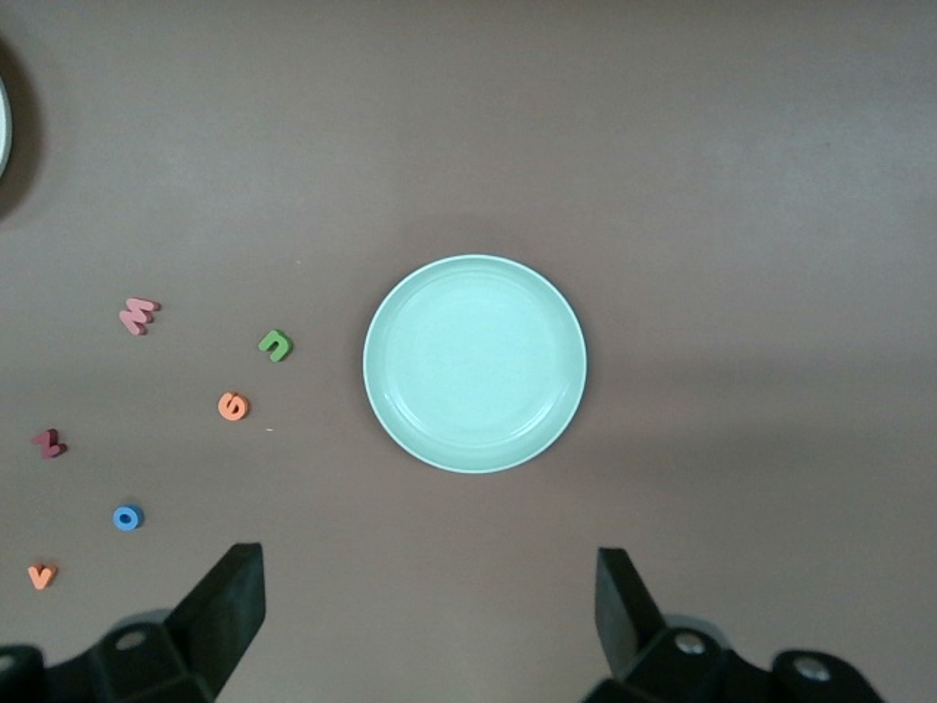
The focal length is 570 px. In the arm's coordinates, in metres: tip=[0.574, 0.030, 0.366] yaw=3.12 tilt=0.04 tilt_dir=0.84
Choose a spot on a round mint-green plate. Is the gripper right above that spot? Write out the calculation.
Round mint-green plate: at (473, 344)
Spot straight below the gripper: (467, 360)
Error right in the image ≈ 0.006 m
Error up in the image ≈ 0.015 m
Image right, in the arm's axes = (cos(yaw), sin(yaw)) = (cos(3.12), sin(3.12)) = (-1.000, 0.022)
Image up, in the arm's axes = (-sin(yaw), cos(yaw)) = (-0.022, -1.000)
Move = error right × image right + error up × image up = 0.006 × (-1.000, 0.022) + 0.015 × (-0.022, -1.000) = (-0.006, -0.015) m
Goal = tip + move = (0.574, 0.030) + (-0.006, -0.015) = (0.568, 0.015) m
Length of the move = √((-0.006)² + (-0.015)²) = 0.016 m
Lined up (within 0.02 m)? 0.016 < 0.02, so yes
